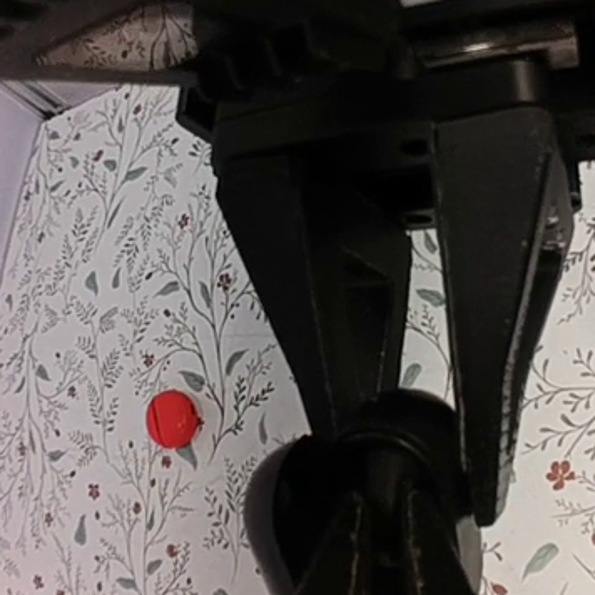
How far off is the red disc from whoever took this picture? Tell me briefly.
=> I'd estimate 42.9 cm.
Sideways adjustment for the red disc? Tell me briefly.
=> Should be 17.4 cm left.
